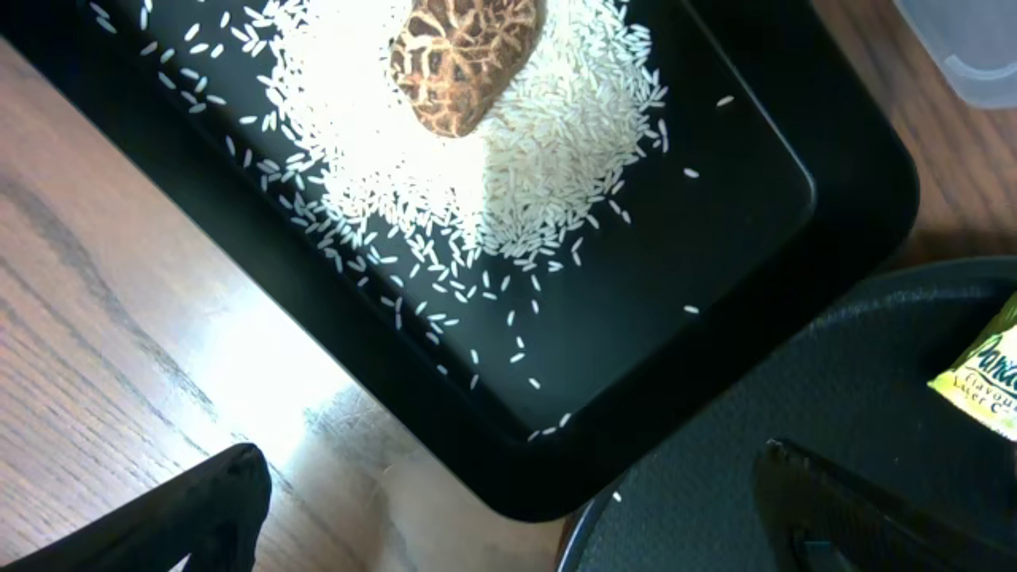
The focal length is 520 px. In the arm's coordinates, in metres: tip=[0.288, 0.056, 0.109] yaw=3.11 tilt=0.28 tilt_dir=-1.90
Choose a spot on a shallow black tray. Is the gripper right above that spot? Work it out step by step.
Shallow black tray: pixel (754, 239)
Where the gripper would land: (485, 315)
Offset right in the image ≈ 0.109 m
Offset up in the image ≈ 0.032 m
Image right, in the arm's axes = (cos(yaw), sin(yaw)) = (cos(3.11), sin(3.11)) = (-1.000, 0.032)
Image up, in the arm's axes = (-sin(yaw), cos(yaw)) = (-0.032, -1.000)
Move = offset right * image right + offset up * image up = 0.109 * (-1.000, 0.032) + 0.032 * (-0.032, -1.000) = (-0.110, -0.029) m
Goal = tip + move = (0.288, 0.056) + (-0.110, -0.029) = (0.178, 0.027) m
Length of the move = sqrt((-0.110)^2 + (-0.029)^2) = 0.114 m
Lined up (within 0.02 m)? 0.114 >= 0.02, so no
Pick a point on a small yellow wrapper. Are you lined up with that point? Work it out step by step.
Small yellow wrapper: pixel (976, 383)
Where the gripper would land: (485, 315)
Offset right in the image ≈ 0.207 m
Offset up in the image ≈ -0.027 m
Image right, in the arm's axes = (cos(yaw), sin(yaw)) = (cos(3.11), sin(3.11)) = (-1.000, 0.032)
Image up, in the arm's axes = (-sin(yaw), cos(yaw)) = (-0.032, -1.000)
Move = offset right * image right + offset up * image up = 0.207 * (-1.000, 0.032) + (-0.027) * (-0.032, -1.000) = (-0.206, 0.034) m
Goal = tip + move = (0.288, 0.056) + (-0.206, 0.034) = (0.082, 0.090) m
Length of the move = sqrt((-0.206)^2 + 0.034^2) = 0.209 m
Lined up (within 0.02 m)? 0.209 >= 0.02, so no
